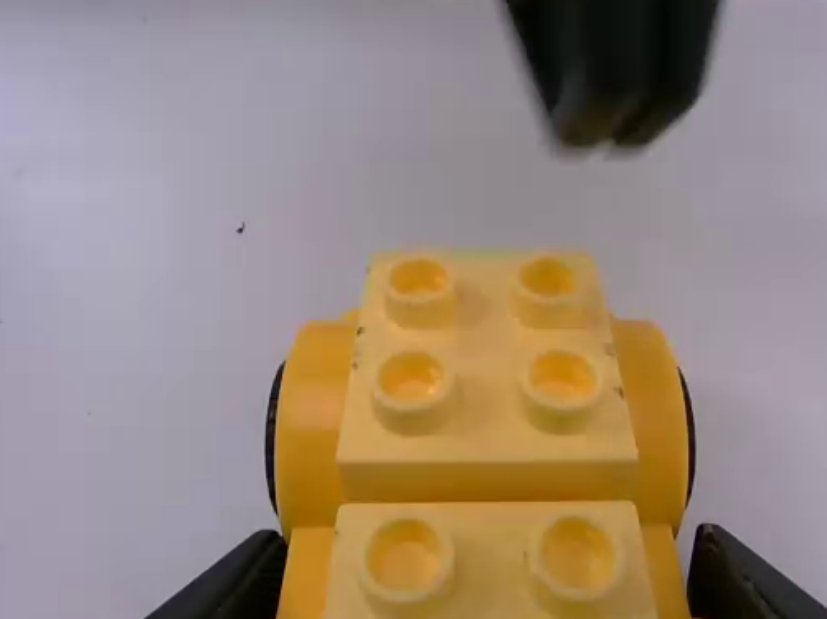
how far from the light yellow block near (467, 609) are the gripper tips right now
Looks like 0.035 meters.
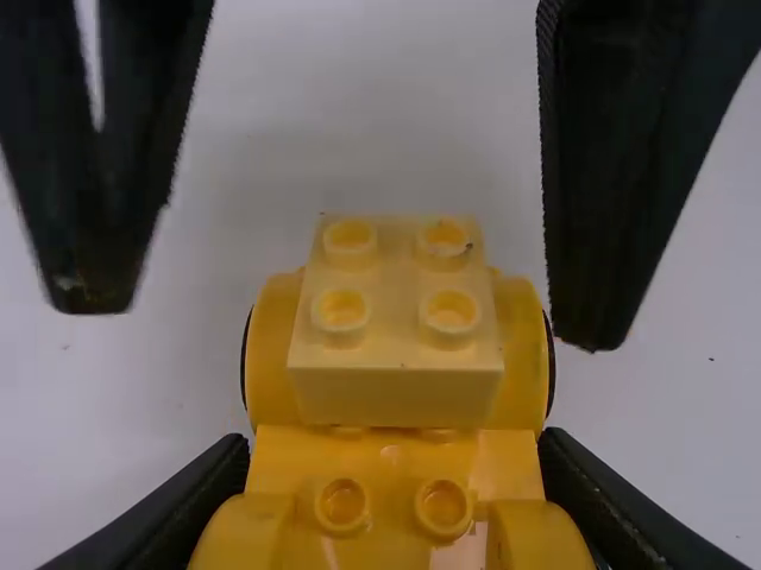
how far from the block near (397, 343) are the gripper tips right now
Looks like 0.040 meters.
